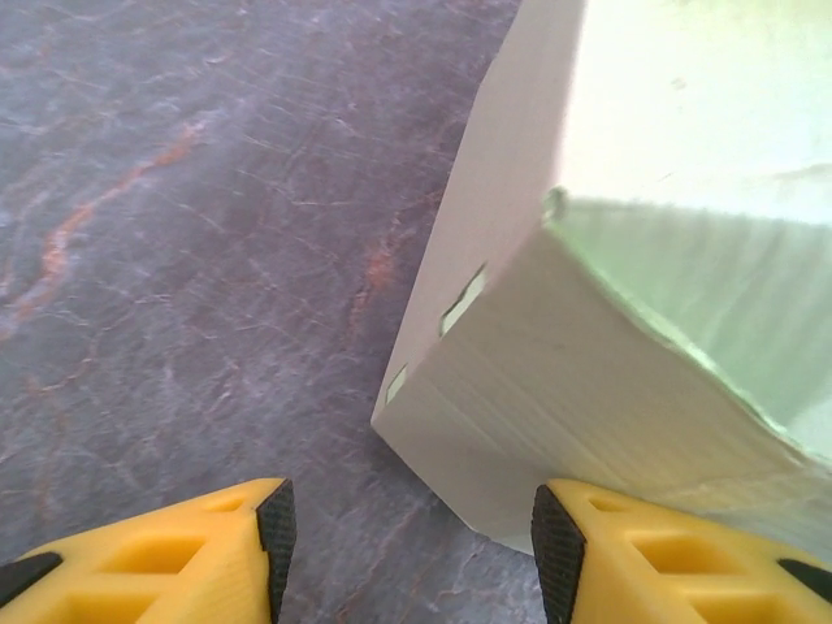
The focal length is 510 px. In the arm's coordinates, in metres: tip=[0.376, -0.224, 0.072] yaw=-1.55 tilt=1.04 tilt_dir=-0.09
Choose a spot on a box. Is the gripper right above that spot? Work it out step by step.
Box: pixel (586, 378)
Spot straight below the gripper: (380, 552)
Gap right in the picture ~ 0.019 m
Gap up in the picture ~ 0.011 m
Picture right, in the arm's axes = (cos(yaw), sin(yaw)) = (cos(-1.55), sin(-1.55)) = (0.021, -1.000)
Picture up, in the arm's axes = (-sin(yaw), cos(yaw)) = (1.000, 0.021)
Move = gap right * picture right + gap up * picture up = 0.019 * (0.021, -1.000) + 0.011 * (1.000, 0.021) = (0.011, -0.019) m
Goal = tip + move = (0.376, -0.224) + (0.011, -0.019) = (0.387, -0.243) m
Length of the move = sqrt(0.011**2 + (-0.019)**2) = 0.022 m
Lined up (within 0.02 m)? 0.022 >= 0.02, so no
